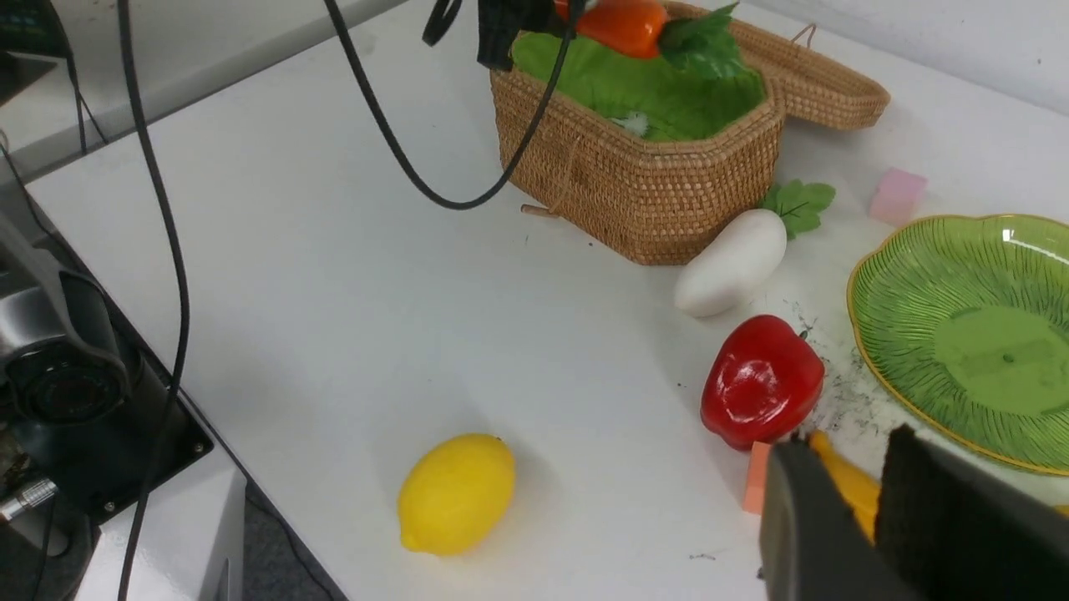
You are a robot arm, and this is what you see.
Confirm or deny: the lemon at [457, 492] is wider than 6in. no
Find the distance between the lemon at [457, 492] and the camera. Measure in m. 0.484m
